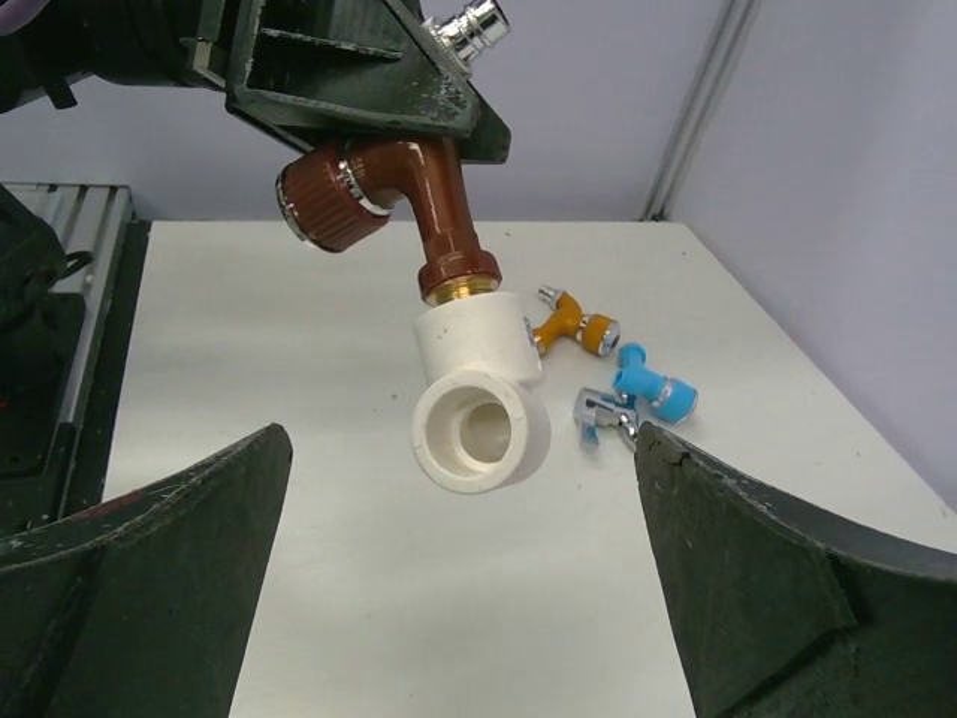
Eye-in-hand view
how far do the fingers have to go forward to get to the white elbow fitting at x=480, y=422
The white elbow fitting at x=480, y=422: 2.3 cm.
